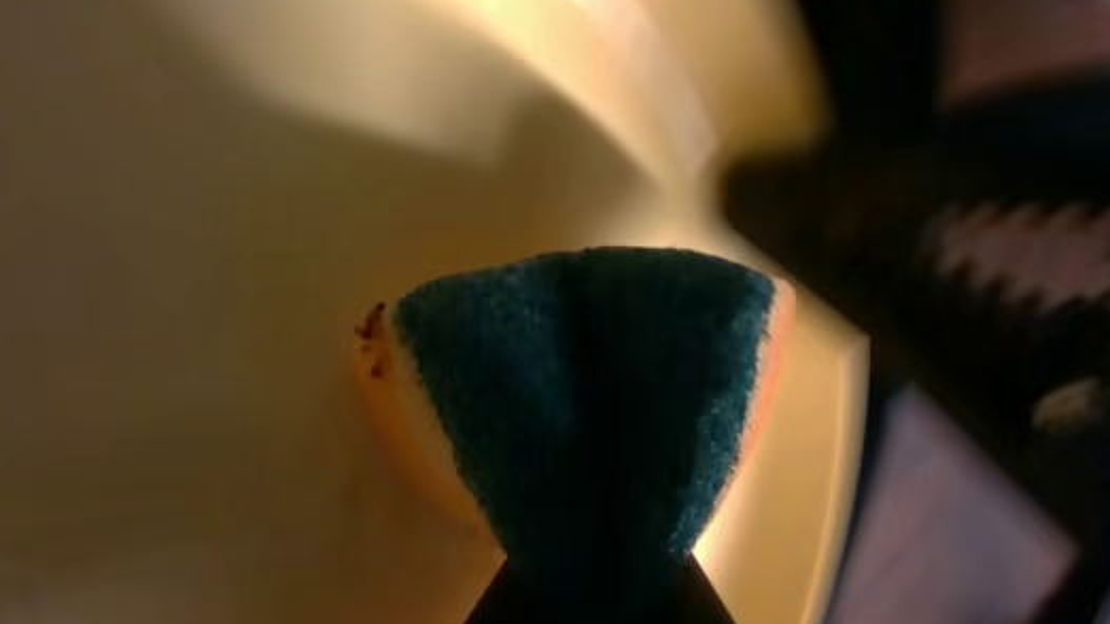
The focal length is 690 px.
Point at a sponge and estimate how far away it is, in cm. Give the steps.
Position in the image: (565, 370)
Edge pixels: (397, 303), (727, 483)
Size in pixels = √((727 − 397)² + (483 − 303)²) = 376 px
Real size ≈ 4.5 cm
Depth = focal length × real size / size in pixels = 690 × 4.5 / 376 = 8.3 cm
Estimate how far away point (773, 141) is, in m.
0.130
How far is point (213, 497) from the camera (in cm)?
8.6
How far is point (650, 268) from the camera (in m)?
0.086
